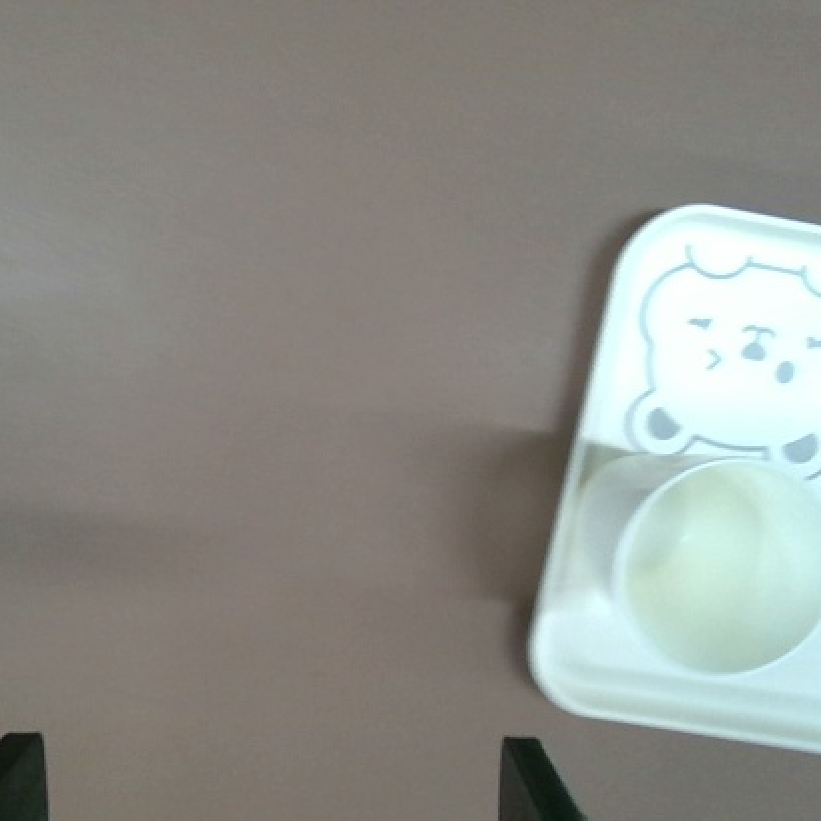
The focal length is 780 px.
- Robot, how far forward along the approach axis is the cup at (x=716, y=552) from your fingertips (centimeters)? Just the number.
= 18
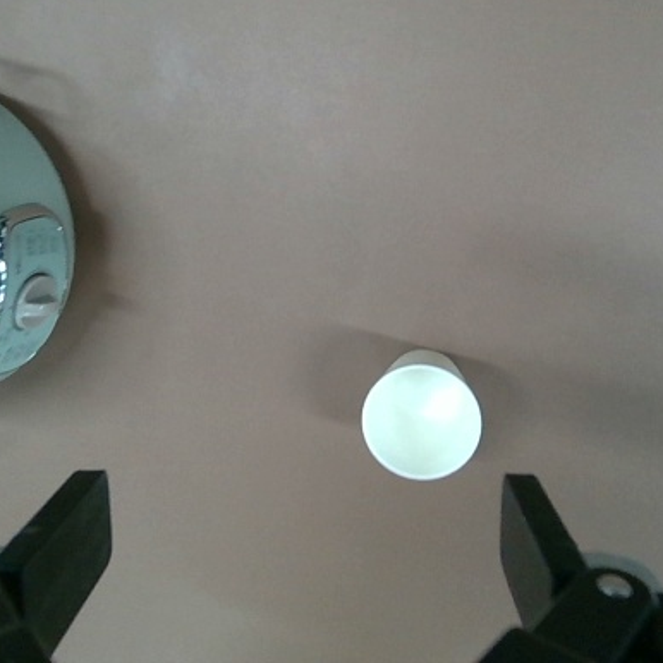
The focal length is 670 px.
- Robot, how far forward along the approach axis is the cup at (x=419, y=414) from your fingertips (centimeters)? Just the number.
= 27
